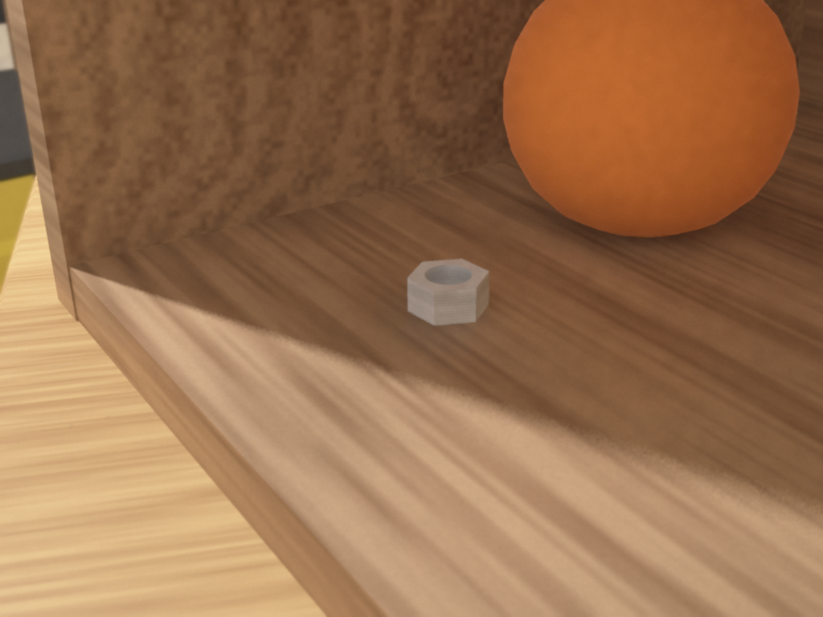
**What's the length of the vector from point 602,559 to the nut at 448,299? No need to be exact.**
83 mm

**Could you figure out which of point 171,233 and point 665,1 is farther away?**
point 171,233

**Is the nut at 448,299 at a shallower depth than point 194,610?**
no

